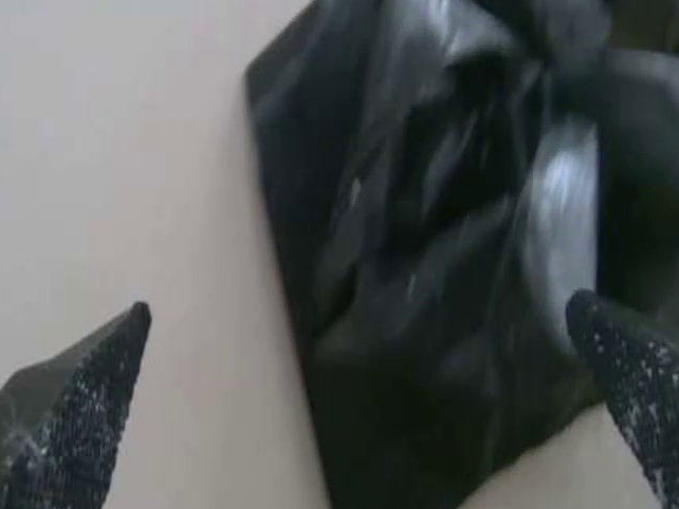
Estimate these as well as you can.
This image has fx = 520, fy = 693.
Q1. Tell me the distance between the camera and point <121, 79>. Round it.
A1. 13 inches

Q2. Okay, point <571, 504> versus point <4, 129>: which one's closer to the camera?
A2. Point <4, 129>

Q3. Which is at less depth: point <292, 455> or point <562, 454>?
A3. Point <292, 455>

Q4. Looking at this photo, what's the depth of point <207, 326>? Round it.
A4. 15 inches

